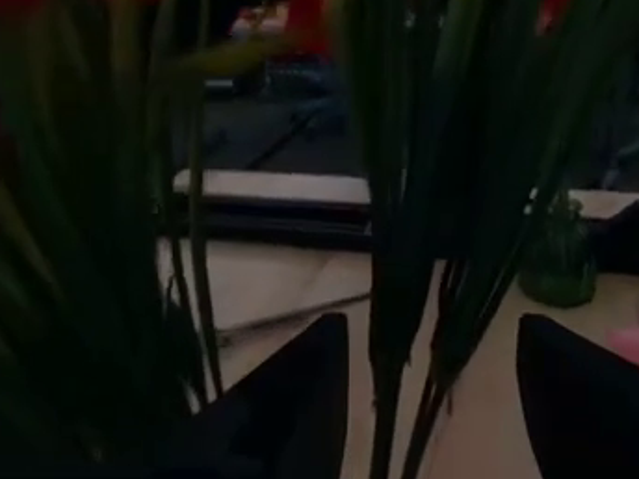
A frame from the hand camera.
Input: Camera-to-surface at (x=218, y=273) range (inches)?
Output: 23.6
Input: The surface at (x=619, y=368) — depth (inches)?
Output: 3.1
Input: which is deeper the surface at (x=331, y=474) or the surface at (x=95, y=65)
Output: surface at (x=95, y=65)
